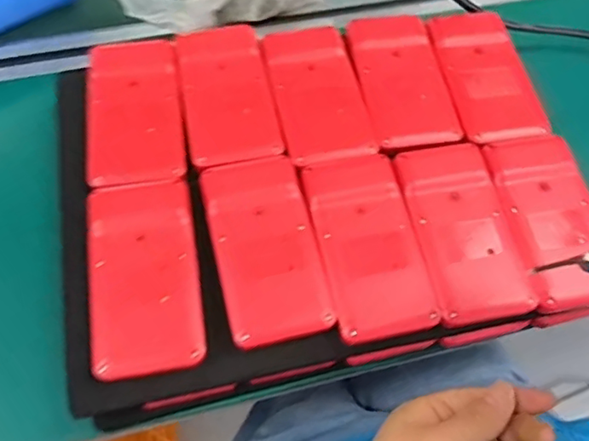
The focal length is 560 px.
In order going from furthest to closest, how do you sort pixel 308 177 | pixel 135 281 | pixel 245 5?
pixel 245 5 → pixel 308 177 → pixel 135 281

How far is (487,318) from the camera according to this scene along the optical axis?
1.104 ft

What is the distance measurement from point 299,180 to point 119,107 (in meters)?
0.14

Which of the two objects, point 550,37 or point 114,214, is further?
point 550,37

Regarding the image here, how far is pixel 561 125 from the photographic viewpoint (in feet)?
1.78

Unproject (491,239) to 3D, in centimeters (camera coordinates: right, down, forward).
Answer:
(12.5, 1.2, 35.5)

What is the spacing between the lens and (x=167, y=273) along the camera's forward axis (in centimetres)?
33.2

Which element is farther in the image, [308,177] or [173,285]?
[308,177]

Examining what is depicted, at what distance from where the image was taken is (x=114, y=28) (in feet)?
1.64

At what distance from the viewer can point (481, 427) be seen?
28.5 cm

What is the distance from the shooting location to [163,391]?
0.33 m

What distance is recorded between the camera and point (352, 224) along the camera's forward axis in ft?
1.16

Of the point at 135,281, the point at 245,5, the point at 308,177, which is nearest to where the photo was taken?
the point at 135,281

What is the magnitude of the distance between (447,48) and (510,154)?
0.334 feet

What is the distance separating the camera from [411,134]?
38.8cm

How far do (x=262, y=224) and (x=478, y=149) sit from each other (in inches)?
6.30

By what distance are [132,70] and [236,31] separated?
0.277 ft

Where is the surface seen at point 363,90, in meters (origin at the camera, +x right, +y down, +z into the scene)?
(0.050, -0.094, 0.404)

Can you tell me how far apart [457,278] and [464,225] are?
3.7 cm

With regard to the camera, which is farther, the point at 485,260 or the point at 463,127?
the point at 463,127

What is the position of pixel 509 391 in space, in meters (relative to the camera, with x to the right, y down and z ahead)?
(0.115, 0.092, 0.300)

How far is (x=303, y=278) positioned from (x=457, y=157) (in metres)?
0.14

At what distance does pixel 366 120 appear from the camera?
0.39 meters
